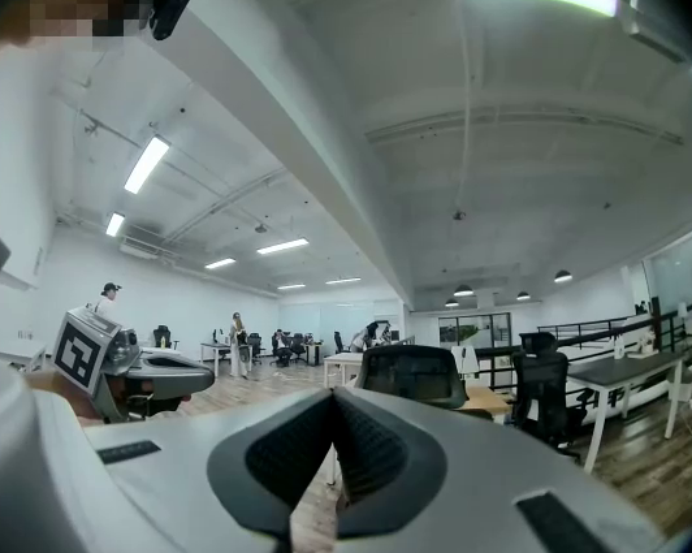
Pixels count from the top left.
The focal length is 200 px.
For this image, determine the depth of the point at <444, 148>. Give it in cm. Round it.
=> 228 cm.
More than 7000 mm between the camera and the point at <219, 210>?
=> No.
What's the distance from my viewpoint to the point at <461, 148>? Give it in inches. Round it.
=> 89 in.
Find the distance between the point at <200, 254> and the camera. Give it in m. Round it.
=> 5.11 m.
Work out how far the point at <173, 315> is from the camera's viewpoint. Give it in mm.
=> 4419 mm.
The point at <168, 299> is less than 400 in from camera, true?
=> Yes.
